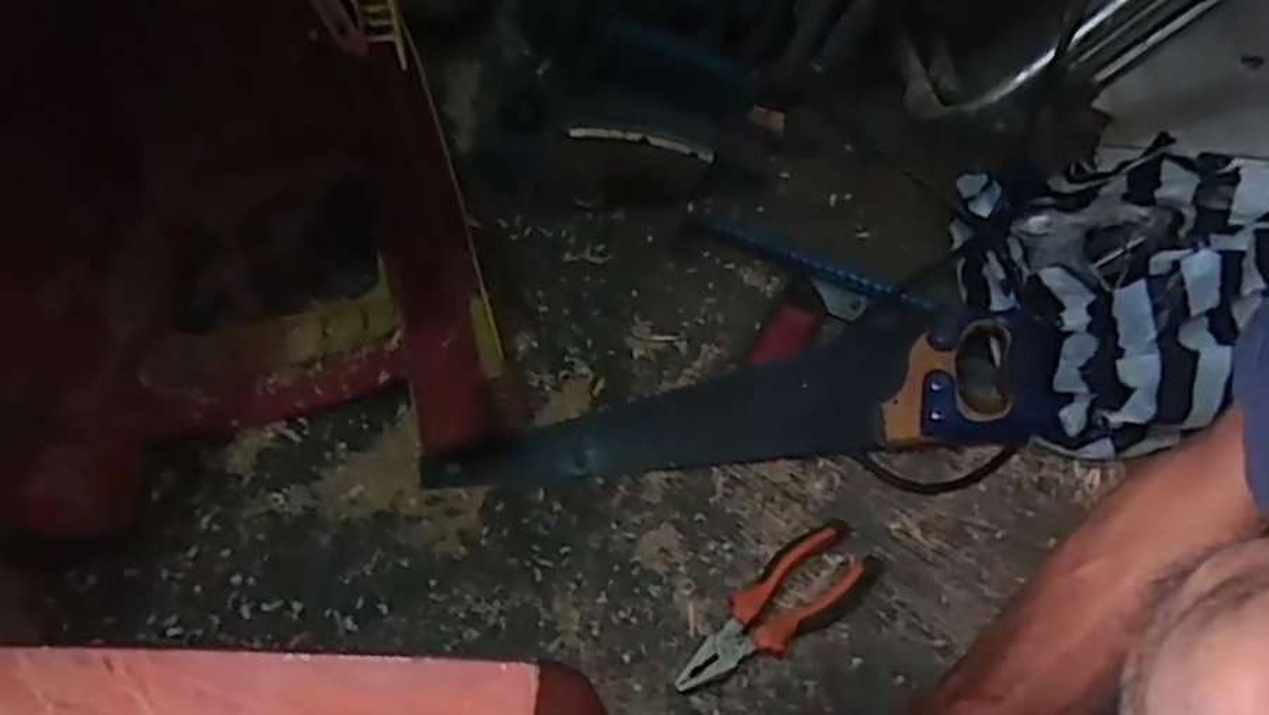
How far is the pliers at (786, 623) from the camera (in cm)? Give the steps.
Opposite edges: (676, 690), (847, 528)
Physical size parallel to the image plane: about 16.3 cm
Size in pixels = sqrt((847 - 676)^2 + (690 - 528)^2) = 236 px
Focal length: about 870 px
Depth = focal length * physical size / size in pixels = 870 * 16.3 / 236 = 60.1 cm
